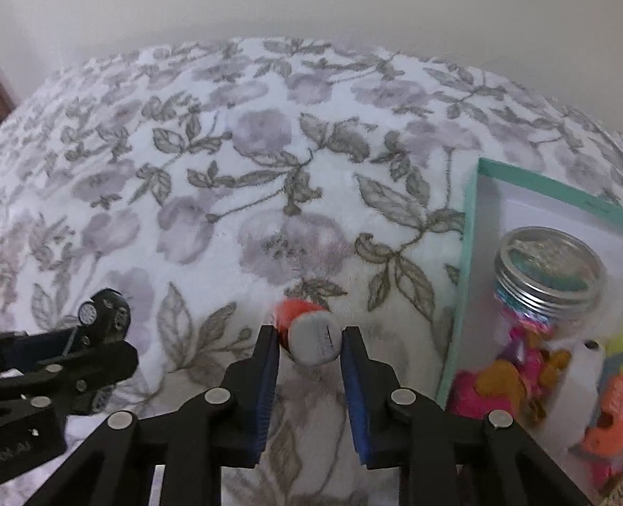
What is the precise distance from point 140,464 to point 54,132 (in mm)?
502

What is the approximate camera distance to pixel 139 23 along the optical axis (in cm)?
41.3

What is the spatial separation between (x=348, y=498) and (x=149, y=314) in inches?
6.56

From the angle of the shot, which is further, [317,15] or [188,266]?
[317,15]

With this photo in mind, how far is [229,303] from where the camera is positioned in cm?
19.5

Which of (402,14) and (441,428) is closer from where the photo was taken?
(441,428)

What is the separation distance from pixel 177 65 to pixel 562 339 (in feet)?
1.672

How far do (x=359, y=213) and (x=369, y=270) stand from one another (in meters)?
0.043

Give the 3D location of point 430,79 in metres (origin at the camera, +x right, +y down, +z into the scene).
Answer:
(0.128, -0.184, 0.295)

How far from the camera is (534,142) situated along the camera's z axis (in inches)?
9.53

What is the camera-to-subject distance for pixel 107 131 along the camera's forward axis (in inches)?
12.29

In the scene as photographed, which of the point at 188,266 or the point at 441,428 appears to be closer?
the point at 441,428

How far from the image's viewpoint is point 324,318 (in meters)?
0.115

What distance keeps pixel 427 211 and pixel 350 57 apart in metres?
0.230

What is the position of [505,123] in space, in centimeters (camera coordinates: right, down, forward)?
(18.9, -12.4, 25.6)

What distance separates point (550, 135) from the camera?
9.71 inches

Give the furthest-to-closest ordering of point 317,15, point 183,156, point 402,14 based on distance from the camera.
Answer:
point 317,15 > point 402,14 > point 183,156

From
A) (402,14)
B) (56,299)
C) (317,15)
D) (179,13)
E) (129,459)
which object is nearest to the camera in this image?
(129,459)

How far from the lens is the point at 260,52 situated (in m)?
0.355

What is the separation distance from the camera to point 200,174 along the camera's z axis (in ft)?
0.831

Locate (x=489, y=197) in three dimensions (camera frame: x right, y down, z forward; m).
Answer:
(0.131, -0.040, 0.211)

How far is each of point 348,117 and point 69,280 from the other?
280 mm

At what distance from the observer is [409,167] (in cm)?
23.6
